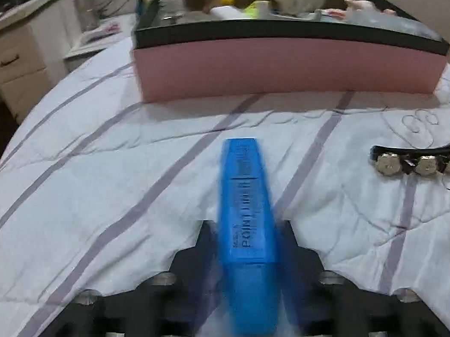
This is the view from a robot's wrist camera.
the blue case at <248, 256> aperture needed = 24 millimeters
